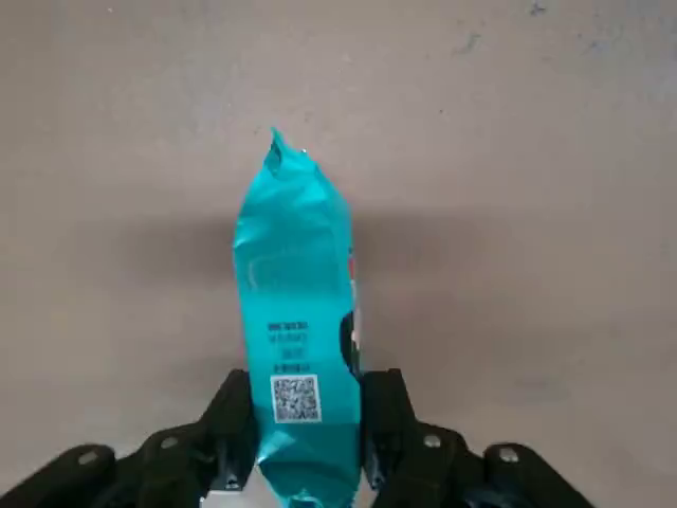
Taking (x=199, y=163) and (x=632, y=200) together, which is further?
(x=632, y=200)

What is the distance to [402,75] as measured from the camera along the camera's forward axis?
18.4 centimetres

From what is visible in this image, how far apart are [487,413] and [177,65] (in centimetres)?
22.9

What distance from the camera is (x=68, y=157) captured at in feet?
0.584

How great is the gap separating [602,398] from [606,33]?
18.7 cm

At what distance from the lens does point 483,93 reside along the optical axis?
7.41 inches

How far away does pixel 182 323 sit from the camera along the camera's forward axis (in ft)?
0.645

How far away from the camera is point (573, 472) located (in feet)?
0.764

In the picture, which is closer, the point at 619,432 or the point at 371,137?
the point at 371,137

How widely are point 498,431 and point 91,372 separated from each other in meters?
0.213

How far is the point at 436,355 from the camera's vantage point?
0.211m

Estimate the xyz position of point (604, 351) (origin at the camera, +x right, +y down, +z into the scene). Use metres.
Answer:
(0.142, 0.051, 0.220)

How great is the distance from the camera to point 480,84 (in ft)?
0.614

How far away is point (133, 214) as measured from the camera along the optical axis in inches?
7.28

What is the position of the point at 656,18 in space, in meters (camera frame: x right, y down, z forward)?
(0.145, -0.111, 0.188)

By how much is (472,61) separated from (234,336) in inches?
6.71

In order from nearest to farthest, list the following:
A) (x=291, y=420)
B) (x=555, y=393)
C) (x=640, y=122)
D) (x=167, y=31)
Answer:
(x=291, y=420), (x=167, y=31), (x=640, y=122), (x=555, y=393)

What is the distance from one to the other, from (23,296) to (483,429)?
0.240 meters

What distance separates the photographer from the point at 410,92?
18.5 centimetres

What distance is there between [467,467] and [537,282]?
0.453 ft

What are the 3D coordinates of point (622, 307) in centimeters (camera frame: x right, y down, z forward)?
(14.9, 2.6, 21.5)

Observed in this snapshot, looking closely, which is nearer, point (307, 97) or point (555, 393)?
point (307, 97)

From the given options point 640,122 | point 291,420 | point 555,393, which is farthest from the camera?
point 555,393
